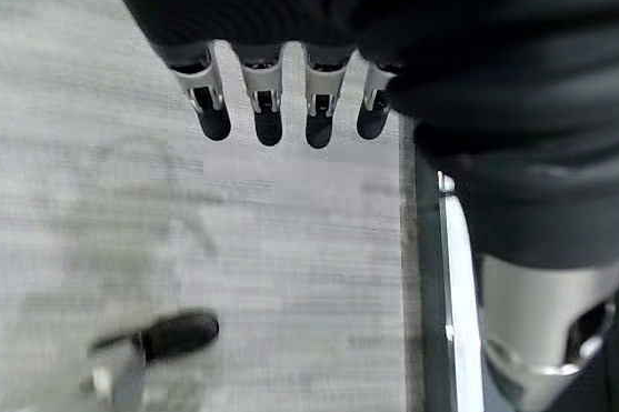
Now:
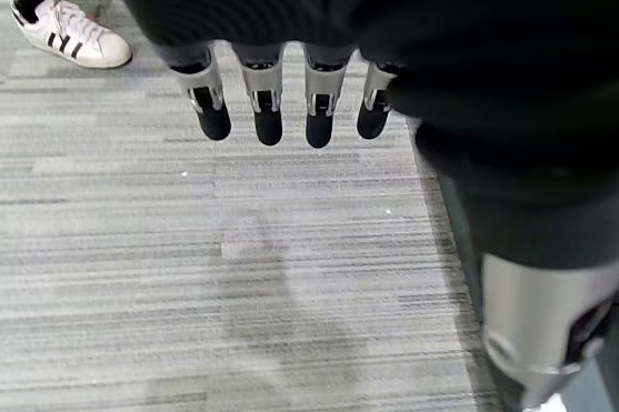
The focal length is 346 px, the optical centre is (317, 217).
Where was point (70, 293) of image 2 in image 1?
[52, 119]
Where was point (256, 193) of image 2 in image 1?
hidden
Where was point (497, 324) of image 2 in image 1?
on the gripper
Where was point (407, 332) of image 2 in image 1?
[366, 211]
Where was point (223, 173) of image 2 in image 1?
hidden
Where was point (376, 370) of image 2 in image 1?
[337, 235]
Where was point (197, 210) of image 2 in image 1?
hidden
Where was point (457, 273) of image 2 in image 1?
[413, 172]
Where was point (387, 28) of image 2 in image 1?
on the gripper
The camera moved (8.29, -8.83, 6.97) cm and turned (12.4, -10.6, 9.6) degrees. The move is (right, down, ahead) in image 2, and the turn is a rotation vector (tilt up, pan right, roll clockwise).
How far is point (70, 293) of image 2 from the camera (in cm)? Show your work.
Same point in image 1: (52, 119)
Lens distortion: small
Without the rotation = (52, 119) rotated by (-12.4, 10.6, -9.6) degrees = (141, 237)
Disparity in x = 141 - 70 = 71 px
Pixels from centre = 141 - 317 = -176 px
Depth = (focal length * move right - pixels from centre * move ahead) / disparity = (346 * 8.29 - (-176) * 6.97) / 71 = (2868.34 - (-1226.72)) / 71 = 4095.06 / 71 = 57.7 cm
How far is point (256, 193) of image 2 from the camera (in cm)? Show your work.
Same point in image 1: hidden, so can't triangulate
Estimated depth: about 68.4 cm
